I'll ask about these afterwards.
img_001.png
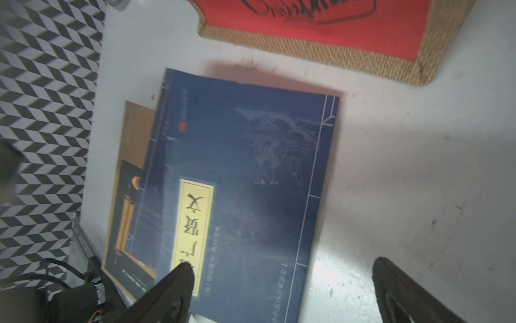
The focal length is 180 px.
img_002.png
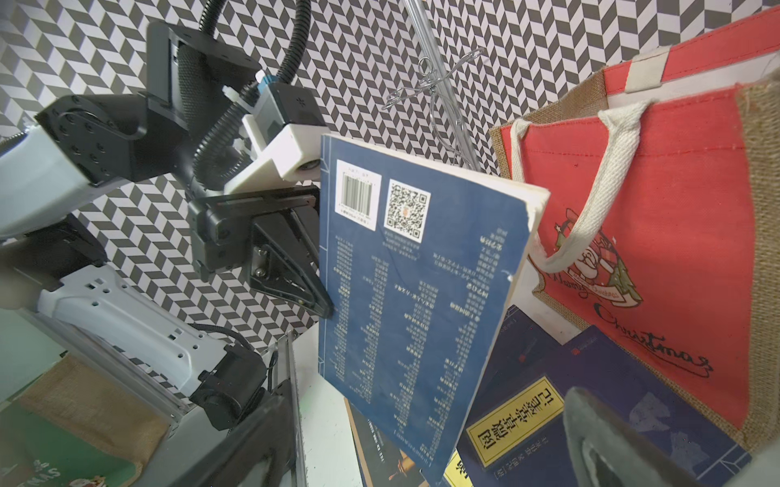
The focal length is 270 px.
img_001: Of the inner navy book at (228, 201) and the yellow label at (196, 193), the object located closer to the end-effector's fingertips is the inner navy book.
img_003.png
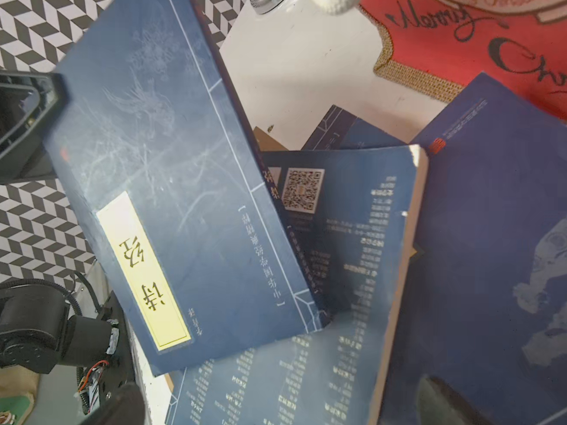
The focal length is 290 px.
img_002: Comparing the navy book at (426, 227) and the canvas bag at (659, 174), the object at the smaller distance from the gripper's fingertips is the navy book.
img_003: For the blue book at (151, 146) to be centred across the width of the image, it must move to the right.
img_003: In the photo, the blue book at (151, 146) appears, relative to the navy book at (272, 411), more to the left.
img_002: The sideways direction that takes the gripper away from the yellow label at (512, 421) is left.
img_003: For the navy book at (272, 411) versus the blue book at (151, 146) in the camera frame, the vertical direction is down.
